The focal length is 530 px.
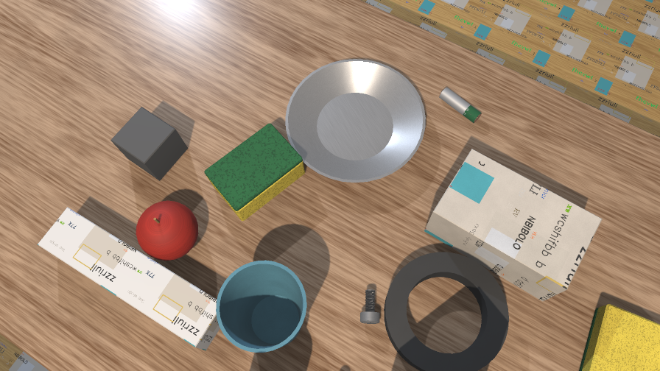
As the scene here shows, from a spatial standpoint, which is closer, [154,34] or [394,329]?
[394,329]

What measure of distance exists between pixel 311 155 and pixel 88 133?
26.3 cm

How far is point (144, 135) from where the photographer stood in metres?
0.552

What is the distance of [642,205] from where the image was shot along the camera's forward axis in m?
0.555

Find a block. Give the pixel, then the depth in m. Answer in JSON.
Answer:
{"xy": [150, 143], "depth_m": 0.548}

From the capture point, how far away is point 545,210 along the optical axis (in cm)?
48.9

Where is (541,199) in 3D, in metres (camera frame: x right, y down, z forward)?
(0.198, 0.013, 0.493)

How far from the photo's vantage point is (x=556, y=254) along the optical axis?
47.4 centimetres

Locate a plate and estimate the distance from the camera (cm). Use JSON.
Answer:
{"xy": [355, 121], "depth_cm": 59.9}

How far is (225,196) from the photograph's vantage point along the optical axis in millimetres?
533

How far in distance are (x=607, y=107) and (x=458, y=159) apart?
0.917 m

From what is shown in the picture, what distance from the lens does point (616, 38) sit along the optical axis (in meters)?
1.375

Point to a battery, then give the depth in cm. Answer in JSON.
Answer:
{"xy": [460, 105], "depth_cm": 59.2}

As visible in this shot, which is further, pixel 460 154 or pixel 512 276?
pixel 460 154

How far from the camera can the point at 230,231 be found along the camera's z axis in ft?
1.838

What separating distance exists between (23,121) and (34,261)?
17.5 centimetres

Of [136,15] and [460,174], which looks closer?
[460,174]

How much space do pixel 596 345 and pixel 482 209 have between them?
16.0 cm

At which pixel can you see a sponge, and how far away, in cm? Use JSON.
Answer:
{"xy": [255, 171], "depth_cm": 54.2}

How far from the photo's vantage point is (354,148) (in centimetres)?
58.7

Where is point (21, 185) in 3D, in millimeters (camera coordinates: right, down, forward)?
(-345, 0, 589)
